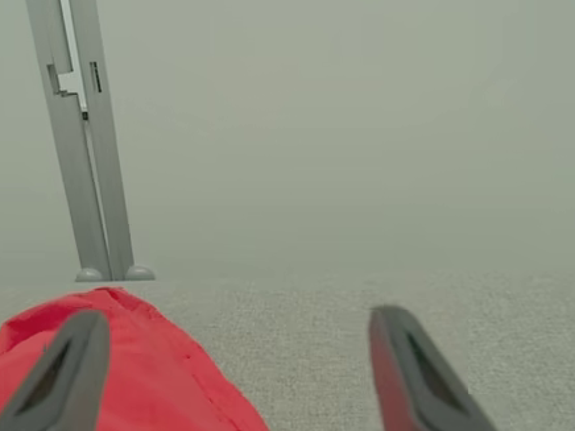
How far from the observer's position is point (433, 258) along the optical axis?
833 millimetres

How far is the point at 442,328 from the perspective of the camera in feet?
1.36

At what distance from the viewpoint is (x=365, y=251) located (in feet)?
2.72

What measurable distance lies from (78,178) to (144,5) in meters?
0.22

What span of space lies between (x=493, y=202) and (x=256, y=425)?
0.57 meters

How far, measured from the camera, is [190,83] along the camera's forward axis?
756mm

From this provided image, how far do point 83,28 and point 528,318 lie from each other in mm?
564

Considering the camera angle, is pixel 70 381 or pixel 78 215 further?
pixel 78 215

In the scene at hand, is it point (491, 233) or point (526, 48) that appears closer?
point (526, 48)

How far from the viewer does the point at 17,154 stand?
2.558 feet

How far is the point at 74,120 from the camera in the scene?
2.528 ft

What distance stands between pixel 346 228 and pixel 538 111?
0.25m

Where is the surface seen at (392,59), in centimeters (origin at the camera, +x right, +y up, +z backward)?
(11.3, 16.9, -75.2)

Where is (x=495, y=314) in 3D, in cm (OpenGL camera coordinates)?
(13.3, -6.5, -43.3)

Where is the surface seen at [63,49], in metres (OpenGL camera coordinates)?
(-0.256, 0.190, -0.743)

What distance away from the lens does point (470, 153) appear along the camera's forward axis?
790mm

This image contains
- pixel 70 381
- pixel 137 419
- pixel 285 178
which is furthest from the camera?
pixel 285 178

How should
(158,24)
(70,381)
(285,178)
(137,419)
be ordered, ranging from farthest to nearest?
1. (285,178)
2. (158,24)
3. (137,419)
4. (70,381)

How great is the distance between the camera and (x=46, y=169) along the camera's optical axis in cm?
78.8

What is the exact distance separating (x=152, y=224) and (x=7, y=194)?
18.8 cm

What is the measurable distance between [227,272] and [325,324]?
0.42 metres

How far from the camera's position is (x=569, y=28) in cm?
74.7
